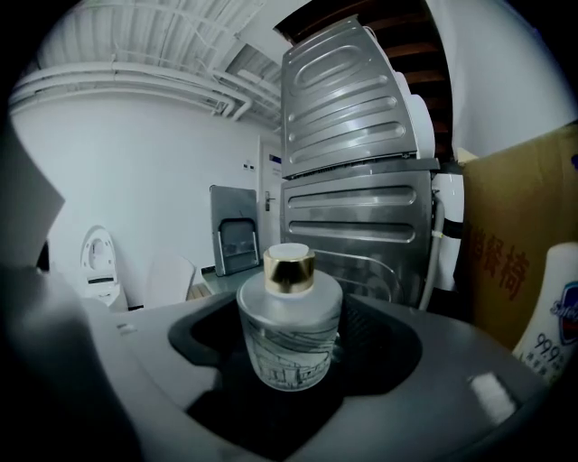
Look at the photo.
What's the camera's distance to the spot at pixel 371,171, in inches?

About 12.4 inches.

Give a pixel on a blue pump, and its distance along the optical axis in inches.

Not in frame.

What's the depth to the grey ribbed metal appliance at pixel 357,172, in inches?

About 13.4 inches.

Range to the spot at pixel 253,255, in inches?

About 71.2 inches.

